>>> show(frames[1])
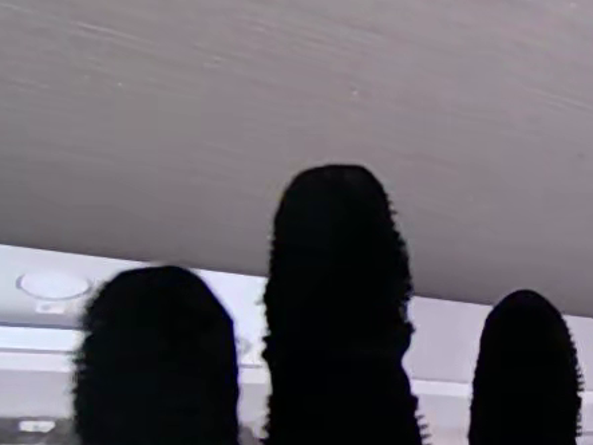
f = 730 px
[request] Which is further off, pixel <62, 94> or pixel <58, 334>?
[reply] pixel <58, 334>
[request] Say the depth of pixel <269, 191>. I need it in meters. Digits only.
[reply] 0.353
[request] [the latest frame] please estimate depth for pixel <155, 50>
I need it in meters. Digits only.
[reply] 0.283
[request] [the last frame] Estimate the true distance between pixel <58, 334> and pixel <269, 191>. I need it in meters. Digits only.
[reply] 0.120
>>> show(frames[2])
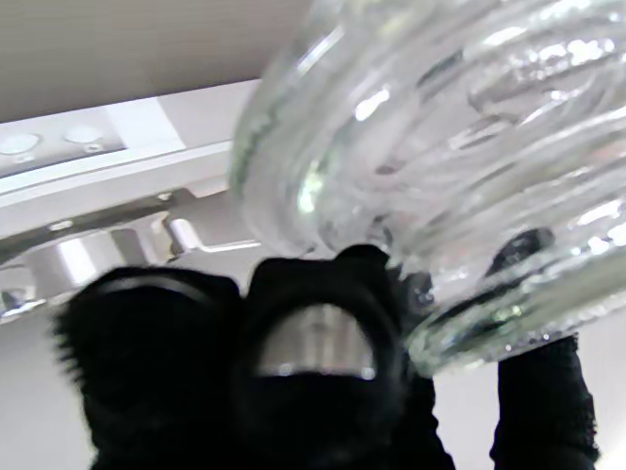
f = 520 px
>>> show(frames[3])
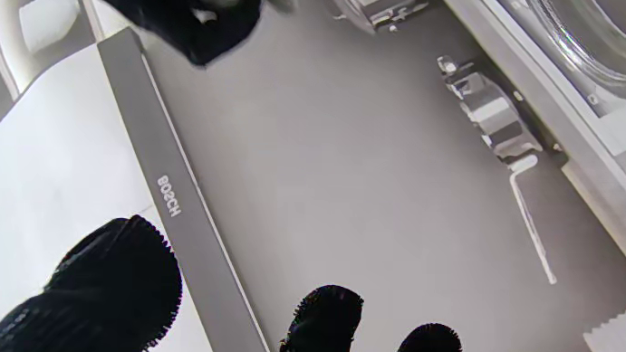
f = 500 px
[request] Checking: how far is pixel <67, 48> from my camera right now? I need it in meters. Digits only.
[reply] 0.673
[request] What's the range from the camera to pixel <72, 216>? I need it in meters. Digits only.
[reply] 0.590
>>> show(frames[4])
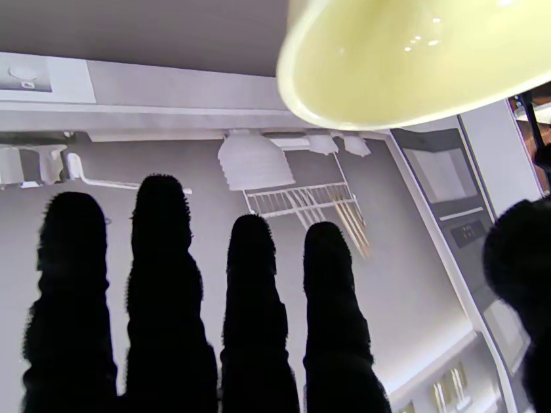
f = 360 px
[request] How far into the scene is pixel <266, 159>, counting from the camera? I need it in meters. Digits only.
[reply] 0.476
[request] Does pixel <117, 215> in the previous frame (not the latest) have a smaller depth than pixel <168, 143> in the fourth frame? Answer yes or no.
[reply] no
